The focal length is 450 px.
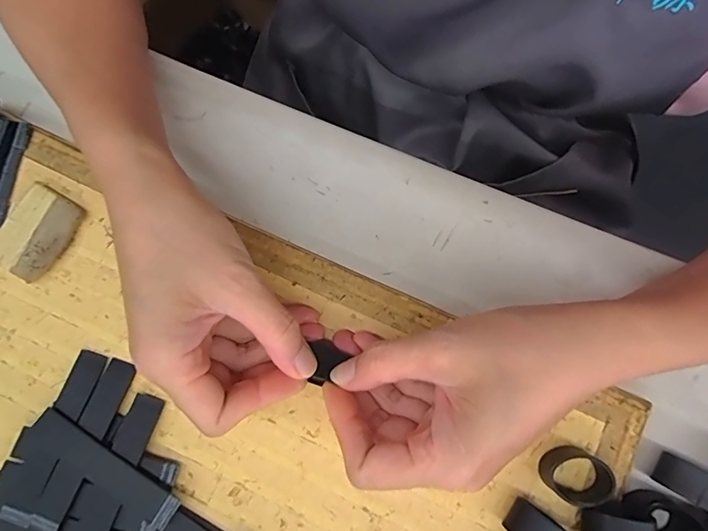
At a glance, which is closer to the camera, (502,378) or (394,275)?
(502,378)

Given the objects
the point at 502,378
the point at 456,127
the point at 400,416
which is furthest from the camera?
the point at 456,127

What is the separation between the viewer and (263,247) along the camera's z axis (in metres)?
0.274

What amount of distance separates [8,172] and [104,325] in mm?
116

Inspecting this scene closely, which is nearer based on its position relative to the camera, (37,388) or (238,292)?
(238,292)

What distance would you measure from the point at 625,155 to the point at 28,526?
1.734ft

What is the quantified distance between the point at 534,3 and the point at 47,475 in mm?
358

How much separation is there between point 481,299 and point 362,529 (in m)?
0.147

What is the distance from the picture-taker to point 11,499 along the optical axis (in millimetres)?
244

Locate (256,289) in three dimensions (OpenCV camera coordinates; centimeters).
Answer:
(-4.5, 1.1, 21.2)

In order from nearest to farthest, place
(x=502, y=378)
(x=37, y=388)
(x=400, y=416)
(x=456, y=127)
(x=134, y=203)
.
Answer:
(x=502, y=378)
(x=134, y=203)
(x=400, y=416)
(x=37, y=388)
(x=456, y=127)

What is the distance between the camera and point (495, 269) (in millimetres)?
279

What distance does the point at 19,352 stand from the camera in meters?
0.269

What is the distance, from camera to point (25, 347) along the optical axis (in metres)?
0.269

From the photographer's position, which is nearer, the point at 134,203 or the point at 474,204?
the point at 134,203

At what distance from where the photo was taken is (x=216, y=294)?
205 mm

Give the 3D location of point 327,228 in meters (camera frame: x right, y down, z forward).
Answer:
(-0.017, -0.023, 0.289)

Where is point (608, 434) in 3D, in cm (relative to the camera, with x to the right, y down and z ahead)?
(13.9, 9.2, 24.8)

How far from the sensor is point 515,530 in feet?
0.756

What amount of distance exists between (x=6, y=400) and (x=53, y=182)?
13.3 centimetres

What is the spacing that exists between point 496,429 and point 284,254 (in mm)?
152

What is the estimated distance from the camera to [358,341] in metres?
0.250

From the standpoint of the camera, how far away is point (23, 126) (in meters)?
0.286
